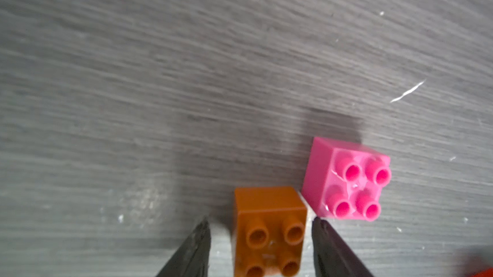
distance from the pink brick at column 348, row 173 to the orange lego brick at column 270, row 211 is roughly 0.039 m
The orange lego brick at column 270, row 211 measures 0.030 m across.
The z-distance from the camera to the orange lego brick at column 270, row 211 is 0.080 m.
